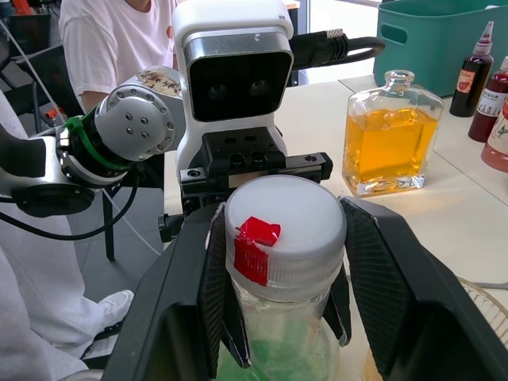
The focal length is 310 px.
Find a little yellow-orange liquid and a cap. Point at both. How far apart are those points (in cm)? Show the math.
Little yellow-orange liquid: at (386, 140), depth ≈ 34.7 cm
Cap: at (284, 221), depth ≈ 8.9 cm
Difference across the image ≈ 15.2 cm
Depth difference = 34.7 - 8.9 = 25.8 cm
Total distance = √(difference across the image² + depth difference²) = √(15.2² + 25.8²) = 29.9 cm
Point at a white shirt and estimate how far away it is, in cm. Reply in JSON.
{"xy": [113, 41], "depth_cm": 82.5}
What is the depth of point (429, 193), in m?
0.385
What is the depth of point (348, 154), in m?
0.381
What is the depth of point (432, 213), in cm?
35.8
